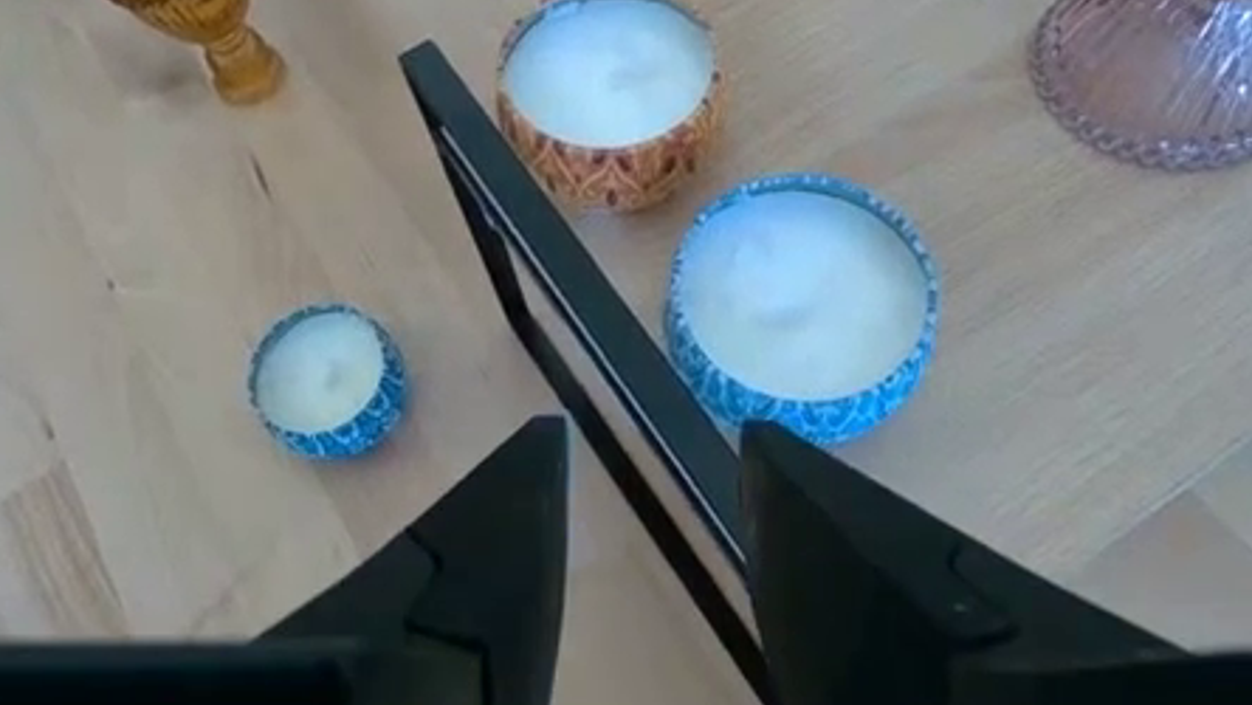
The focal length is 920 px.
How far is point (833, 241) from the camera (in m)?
0.217
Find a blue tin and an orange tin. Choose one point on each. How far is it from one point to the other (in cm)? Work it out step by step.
Blue tin: pixel (802, 294), depth ≈ 21.3 cm
Orange tin: pixel (604, 88), depth ≈ 24.5 cm
Difference across the image ≈ 7.1 cm
Depth difference = 24.5 − 21.3 = 3.2 cm
Straight-line distance = √(difference across the image² + depth difference²) = √(7.1² + 3.2²) = 7.8 cm
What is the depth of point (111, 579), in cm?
38.1
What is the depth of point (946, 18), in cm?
27.7
